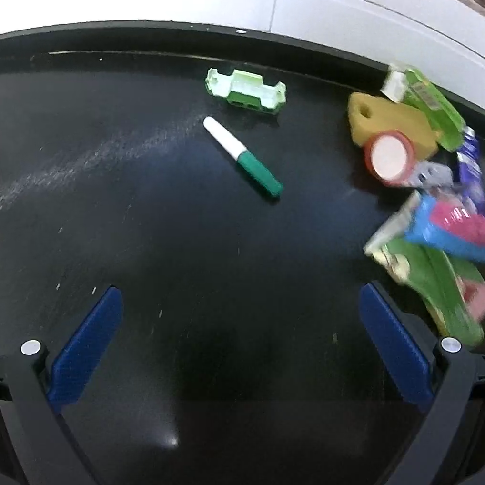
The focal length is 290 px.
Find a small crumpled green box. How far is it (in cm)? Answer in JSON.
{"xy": [245, 90], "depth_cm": 27.3}
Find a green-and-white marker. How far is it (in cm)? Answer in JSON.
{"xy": [241, 163], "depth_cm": 24.9}
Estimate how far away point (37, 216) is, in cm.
21.5
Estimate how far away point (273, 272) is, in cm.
21.6
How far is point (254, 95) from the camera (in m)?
0.27
